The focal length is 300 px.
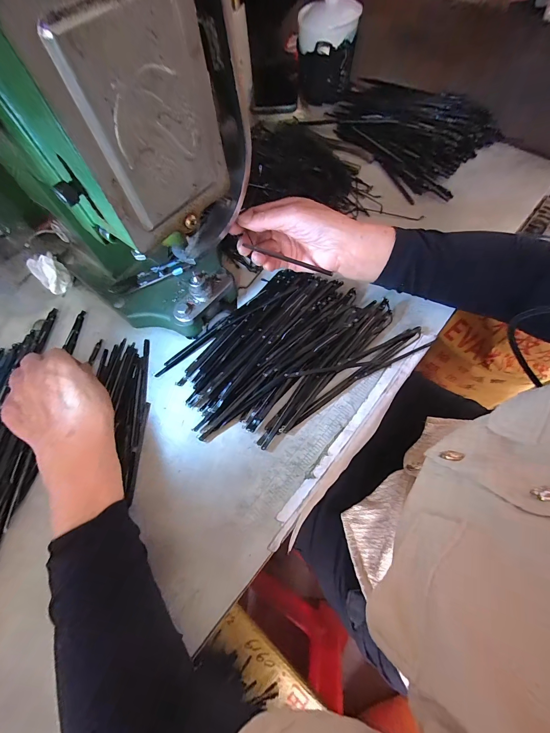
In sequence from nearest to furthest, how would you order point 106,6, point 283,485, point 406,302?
1. point 106,6
2. point 283,485
3. point 406,302

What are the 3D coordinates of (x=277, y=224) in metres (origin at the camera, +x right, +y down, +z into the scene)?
(0.003, -0.140, 0.294)

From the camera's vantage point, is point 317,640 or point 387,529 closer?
point 387,529

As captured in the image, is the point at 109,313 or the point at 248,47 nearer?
the point at 109,313

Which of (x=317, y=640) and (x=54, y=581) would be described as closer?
(x=54, y=581)

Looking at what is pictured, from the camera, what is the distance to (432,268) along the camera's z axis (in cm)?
31.4

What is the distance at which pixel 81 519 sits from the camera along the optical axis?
0.214 meters

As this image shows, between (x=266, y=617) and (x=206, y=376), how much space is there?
0.673 meters

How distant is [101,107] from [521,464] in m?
0.327

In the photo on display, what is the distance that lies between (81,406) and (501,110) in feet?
2.105

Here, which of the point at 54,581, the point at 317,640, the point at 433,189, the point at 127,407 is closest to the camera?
the point at 54,581

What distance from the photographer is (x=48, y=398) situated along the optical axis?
24.6 centimetres

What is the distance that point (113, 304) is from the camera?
1.137ft

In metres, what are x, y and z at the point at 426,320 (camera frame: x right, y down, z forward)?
(0.173, -0.052, 0.341)

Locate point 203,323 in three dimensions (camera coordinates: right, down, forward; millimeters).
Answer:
(-83, -49, 345)

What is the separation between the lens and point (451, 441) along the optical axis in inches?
10.63

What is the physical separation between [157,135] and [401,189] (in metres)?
0.374

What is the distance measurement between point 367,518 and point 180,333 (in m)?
0.314

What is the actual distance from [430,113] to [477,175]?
12.0 cm

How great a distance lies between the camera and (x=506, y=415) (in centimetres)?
26.4

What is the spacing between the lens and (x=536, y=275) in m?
0.299

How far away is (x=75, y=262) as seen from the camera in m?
0.374

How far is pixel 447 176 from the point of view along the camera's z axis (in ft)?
1.405
